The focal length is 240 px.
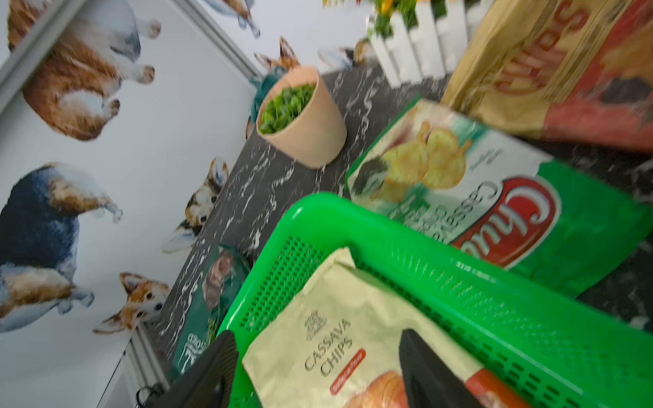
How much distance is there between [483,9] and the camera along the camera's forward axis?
300mm

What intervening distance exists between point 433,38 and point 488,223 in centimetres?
25.6

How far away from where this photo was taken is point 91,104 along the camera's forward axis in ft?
1.642

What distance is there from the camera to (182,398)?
62 millimetres

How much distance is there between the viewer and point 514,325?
197 mm

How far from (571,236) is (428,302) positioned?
140 mm

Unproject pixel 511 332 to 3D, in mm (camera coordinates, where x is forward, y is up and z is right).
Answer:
(205, -98, 151)

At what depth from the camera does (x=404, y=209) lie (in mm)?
327

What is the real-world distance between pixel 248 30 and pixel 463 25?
0.537m

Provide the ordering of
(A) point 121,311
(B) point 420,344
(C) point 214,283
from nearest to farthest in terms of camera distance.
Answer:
(B) point 420,344
(C) point 214,283
(A) point 121,311

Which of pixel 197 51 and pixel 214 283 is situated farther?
pixel 197 51

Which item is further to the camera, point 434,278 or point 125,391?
point 125,391

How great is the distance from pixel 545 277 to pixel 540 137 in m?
0.149

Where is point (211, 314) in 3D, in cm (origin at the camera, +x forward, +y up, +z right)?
(44.3, -19.0, -21.3)

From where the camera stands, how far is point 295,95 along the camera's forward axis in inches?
16.01

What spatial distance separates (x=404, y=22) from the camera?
0.342 metres

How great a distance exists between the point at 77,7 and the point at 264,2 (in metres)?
0.359

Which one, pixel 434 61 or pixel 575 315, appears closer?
pixel 575 315

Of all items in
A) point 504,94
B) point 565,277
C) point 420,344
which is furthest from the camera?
point 504,94

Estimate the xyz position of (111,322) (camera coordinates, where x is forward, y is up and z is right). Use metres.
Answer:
(0.590, -0.277, -0.540)

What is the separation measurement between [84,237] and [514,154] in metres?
0.801

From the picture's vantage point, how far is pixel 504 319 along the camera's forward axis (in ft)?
0.659

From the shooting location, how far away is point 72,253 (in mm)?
516
